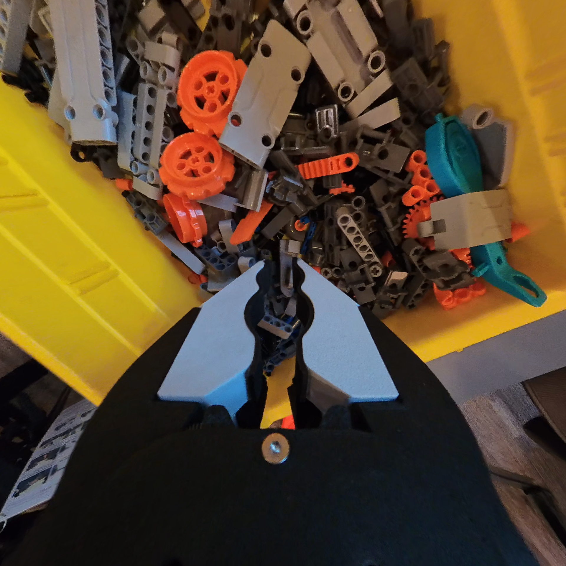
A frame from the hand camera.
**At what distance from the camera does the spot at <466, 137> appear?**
111mm

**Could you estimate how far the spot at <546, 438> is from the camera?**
495mm

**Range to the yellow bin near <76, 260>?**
120mm

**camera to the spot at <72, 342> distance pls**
104mm

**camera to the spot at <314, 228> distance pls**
157mm

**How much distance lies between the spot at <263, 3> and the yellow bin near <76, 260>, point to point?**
157mm

